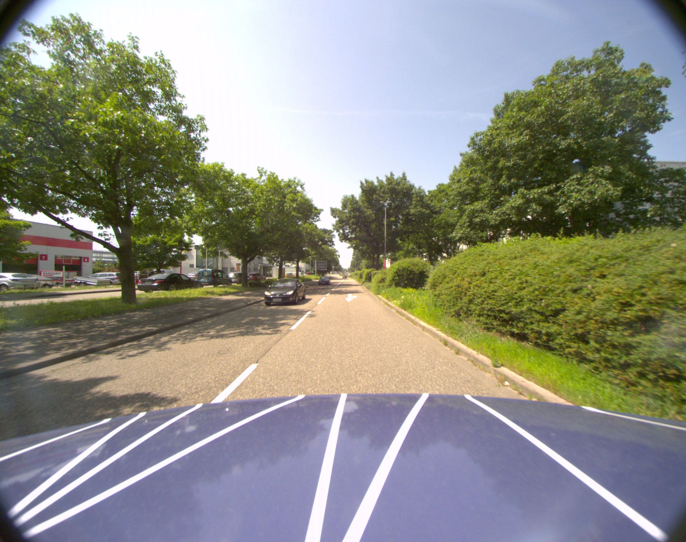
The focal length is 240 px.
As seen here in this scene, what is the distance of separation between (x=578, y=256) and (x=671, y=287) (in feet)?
6.08

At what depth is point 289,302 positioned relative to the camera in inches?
476

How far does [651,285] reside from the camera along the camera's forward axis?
2.59 metres

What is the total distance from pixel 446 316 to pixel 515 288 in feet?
7.80

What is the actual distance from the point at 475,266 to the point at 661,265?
350cm

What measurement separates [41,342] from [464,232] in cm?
2946

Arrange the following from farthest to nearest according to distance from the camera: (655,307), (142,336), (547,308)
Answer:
(142,336), (547,308), (655,307)

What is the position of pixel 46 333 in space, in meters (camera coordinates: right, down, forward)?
(-8.06, 1.61, 6.53)

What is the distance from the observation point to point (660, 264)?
2.85m

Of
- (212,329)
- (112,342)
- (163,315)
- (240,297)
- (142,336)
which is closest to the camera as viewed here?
(112,342)

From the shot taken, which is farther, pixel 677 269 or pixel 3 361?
pixel 3 361

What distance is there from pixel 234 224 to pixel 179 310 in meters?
7.94

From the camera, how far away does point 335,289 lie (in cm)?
2481

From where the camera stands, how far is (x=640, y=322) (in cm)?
241

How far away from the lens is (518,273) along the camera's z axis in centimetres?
461

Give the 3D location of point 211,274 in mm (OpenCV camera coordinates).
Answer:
(-12096, 80, 21967)

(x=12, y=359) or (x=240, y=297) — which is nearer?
(x=12, y=359)

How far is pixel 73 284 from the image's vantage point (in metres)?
20.1

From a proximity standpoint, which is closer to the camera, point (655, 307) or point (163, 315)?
point (655, 307)

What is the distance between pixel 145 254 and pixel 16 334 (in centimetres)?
2365

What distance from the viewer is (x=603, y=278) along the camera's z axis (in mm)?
3262

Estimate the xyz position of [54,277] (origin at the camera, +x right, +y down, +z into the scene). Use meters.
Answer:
(-26.27, 0.33, 21.80)

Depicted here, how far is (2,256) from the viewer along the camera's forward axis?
14437 mm
